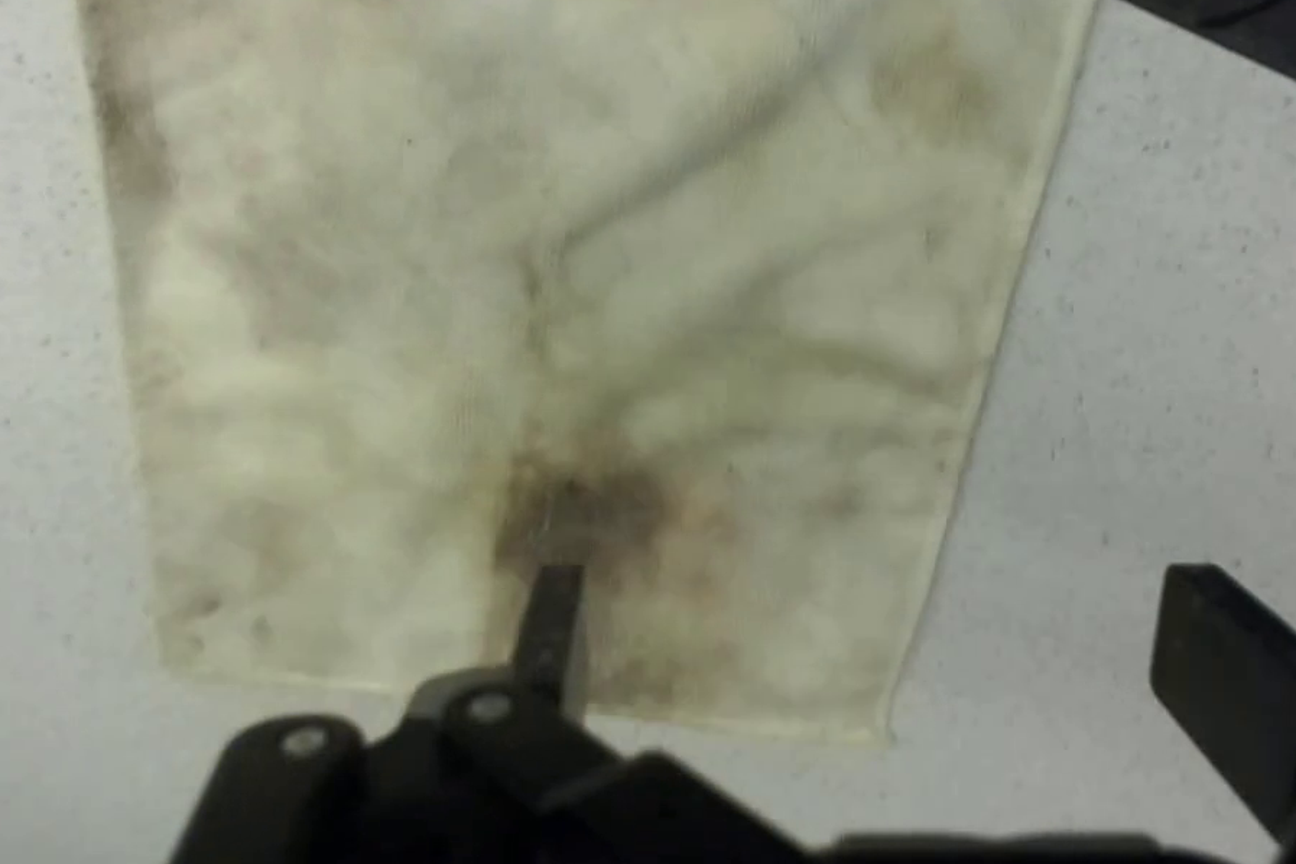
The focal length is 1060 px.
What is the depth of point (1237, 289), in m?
0.336
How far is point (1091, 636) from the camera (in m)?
0.403
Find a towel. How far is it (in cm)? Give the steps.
Pixel: (598, 289)
Edge pixels: (123, 340), (999, 340)
Size in pixels = 999 - 123 = 876 px
Actual size ~ 29.7 cm
Distance = focal length * actual size / size in pixels = 1060 * 29.7 / 876 = 35.9 cm
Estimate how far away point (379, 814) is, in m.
0.111
